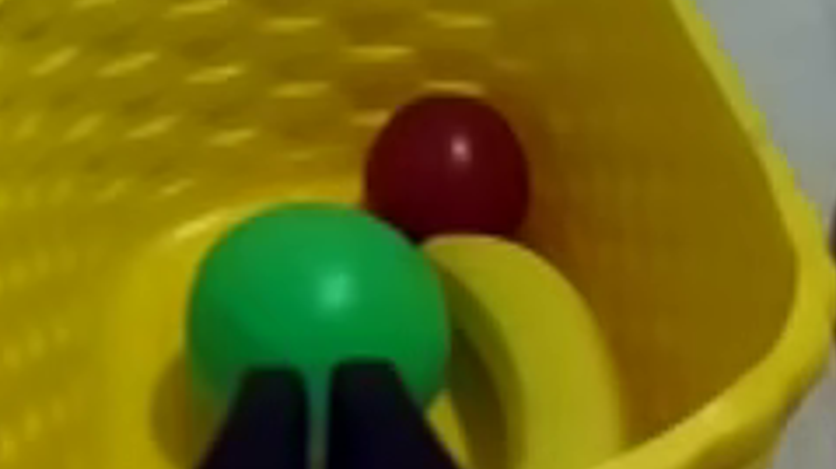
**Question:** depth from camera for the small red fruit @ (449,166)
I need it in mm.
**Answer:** The small red fruit @ (449,166) appears at a camera distance of 385 mm.

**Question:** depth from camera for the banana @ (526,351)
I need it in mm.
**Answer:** The banana @ (526,351) appears at a camera distance of 327 mm.

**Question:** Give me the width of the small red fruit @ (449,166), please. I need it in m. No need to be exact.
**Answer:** The physical width of the small red fruit @ (449,166) comes out to 0.05 m.

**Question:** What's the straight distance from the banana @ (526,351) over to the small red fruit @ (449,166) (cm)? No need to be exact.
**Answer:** Measured point to point, the banana @ (526,351) and the small red fruit @ (449,166) are 7 cm apart.

